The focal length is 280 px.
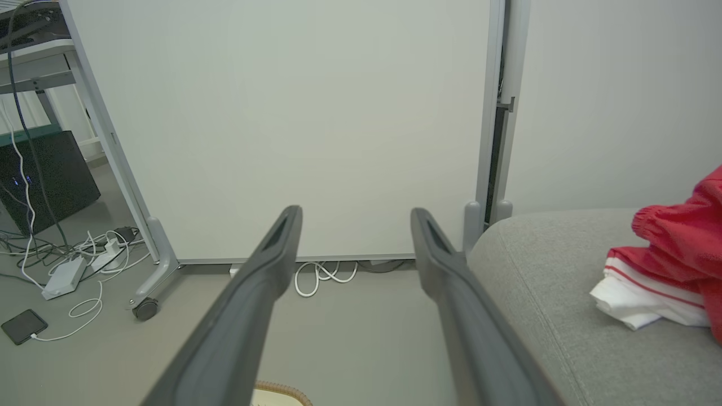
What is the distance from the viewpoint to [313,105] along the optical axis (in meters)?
0.668

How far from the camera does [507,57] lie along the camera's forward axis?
1.937 ft

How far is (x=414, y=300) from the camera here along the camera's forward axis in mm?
769

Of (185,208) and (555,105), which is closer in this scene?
(555,105)

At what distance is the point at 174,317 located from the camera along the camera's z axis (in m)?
0.792

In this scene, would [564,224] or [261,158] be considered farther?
[261,158]

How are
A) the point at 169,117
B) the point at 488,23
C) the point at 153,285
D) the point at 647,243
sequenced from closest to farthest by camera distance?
1. the point at 647,243
2. the point at 488,23
3. the point at 169,117
4. the point at 153,285

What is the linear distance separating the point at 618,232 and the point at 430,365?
44.4 cm

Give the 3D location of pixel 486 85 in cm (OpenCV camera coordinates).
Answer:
(29.0, -26.2, 61.6)

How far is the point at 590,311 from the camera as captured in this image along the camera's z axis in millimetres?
265

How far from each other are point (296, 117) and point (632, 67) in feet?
2.520

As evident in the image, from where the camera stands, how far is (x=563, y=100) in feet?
2.013

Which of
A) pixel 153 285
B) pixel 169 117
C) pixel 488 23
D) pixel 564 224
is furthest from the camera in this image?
pixel 153 285

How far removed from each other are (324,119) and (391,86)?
178mm

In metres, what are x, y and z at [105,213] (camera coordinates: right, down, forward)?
(-1.541, 0.078, 1.635)

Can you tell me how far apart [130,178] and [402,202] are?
0.808m

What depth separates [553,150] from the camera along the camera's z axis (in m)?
0.665

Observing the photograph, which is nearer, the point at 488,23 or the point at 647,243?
the point at 647,243

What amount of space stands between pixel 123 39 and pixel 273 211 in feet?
1.819

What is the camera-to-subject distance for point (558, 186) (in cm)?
70.5

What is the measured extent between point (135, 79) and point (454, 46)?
77.6 centimetres

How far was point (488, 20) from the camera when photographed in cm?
56.0

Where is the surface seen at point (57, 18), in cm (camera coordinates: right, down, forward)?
(-85.5, -52.1, 71.8)
